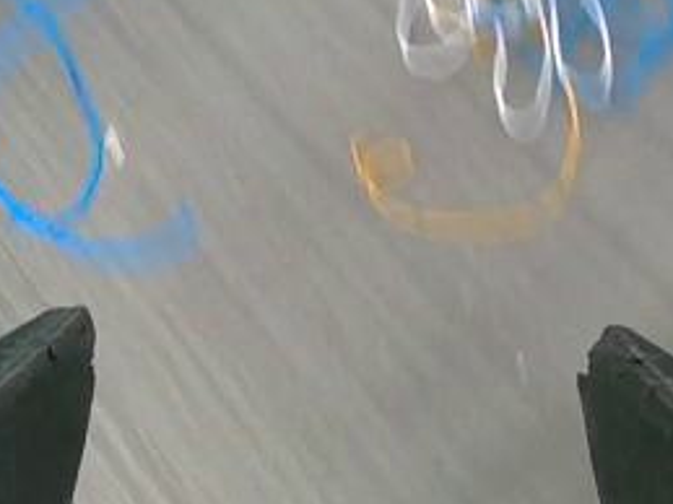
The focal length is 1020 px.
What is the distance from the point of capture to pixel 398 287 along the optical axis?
15.90 inches

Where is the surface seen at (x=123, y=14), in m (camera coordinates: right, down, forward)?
(-0.096, -0.107, 0.457)

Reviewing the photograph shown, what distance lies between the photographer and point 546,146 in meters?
0.405

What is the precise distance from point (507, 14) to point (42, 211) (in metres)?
0.216

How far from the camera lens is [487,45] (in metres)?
0.420

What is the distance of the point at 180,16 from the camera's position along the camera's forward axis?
0.451 metres

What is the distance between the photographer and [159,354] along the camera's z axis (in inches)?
16.42

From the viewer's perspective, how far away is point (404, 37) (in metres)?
0.428

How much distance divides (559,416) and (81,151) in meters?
0.231

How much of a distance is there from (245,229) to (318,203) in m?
0.032

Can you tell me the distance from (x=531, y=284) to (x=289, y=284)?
0.315 ft

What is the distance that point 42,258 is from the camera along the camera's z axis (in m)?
0.437

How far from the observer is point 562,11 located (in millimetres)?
417

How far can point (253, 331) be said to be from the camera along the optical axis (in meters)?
0.412

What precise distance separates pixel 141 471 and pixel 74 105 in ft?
0.536

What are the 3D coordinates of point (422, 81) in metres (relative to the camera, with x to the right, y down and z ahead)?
(0.036, -0.071, 0.422)

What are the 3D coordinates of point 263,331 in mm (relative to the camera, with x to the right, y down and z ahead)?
(-29, 31, 411)

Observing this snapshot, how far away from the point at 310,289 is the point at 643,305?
0.424 ft
